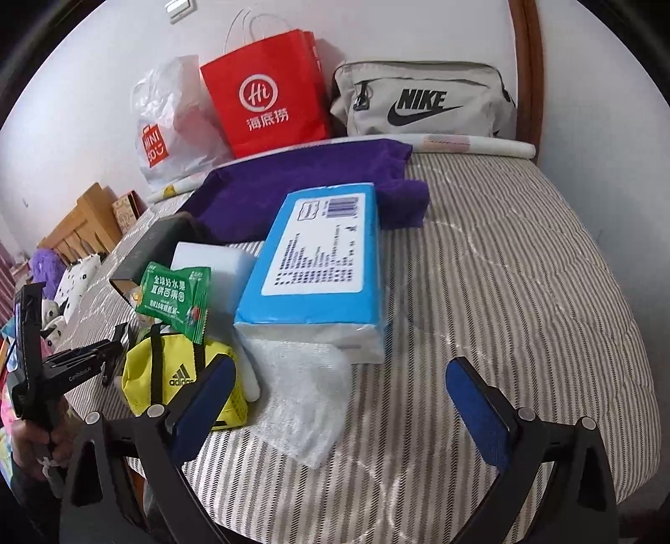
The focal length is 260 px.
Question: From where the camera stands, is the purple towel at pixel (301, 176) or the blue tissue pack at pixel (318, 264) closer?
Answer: That would be the blue tissue pack.

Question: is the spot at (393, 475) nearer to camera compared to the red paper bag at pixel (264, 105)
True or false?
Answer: True

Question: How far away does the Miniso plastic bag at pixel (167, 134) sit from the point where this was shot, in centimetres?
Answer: Approximately 40 centimetres.

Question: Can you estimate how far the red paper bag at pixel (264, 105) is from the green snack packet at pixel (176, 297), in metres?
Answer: Close to 0.45 metres.

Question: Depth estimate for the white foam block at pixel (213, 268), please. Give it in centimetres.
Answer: About 18 centimetres.

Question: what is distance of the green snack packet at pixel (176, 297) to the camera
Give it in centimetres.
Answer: Somewhere near 18 centimetres.

